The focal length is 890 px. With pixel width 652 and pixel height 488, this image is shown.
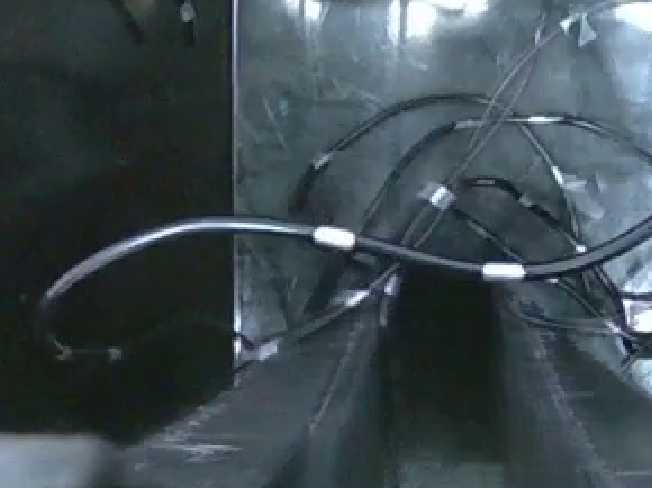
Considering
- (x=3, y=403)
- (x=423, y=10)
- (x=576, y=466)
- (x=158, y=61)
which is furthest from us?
(x=423, y=10)

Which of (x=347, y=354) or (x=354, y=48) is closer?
(x=347, y=354)

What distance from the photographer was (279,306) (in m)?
0.158

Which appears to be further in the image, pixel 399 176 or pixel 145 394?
pixel 399 176

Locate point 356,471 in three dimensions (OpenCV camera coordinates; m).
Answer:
(0.003, 0.022, 0.087)

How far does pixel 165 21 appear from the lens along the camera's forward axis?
0.398 ft

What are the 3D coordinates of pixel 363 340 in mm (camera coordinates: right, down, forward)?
(5, 12, 111)

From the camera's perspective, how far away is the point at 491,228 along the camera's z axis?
14.7 cm

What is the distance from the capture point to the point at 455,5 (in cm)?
14.0

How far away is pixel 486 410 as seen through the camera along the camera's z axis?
154 millimetres

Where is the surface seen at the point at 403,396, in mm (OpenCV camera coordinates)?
(14, 26, 155)

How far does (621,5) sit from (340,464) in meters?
0.093

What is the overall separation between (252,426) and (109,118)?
0.141ft

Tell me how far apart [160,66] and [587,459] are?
78 mm

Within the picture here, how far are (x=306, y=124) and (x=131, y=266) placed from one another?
44mm

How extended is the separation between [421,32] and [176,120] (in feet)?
0.140

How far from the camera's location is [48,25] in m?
0.094

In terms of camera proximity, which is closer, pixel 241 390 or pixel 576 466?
pixel 576 466

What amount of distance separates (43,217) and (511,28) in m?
0.079

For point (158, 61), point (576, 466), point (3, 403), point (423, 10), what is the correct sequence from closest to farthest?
point (576, 466) → point (3, 403) → point (158, 61) → point (423, 10)

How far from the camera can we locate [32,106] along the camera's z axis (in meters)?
0.093

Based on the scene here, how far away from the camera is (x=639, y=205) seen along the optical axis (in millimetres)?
142

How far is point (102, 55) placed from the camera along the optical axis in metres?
0.105
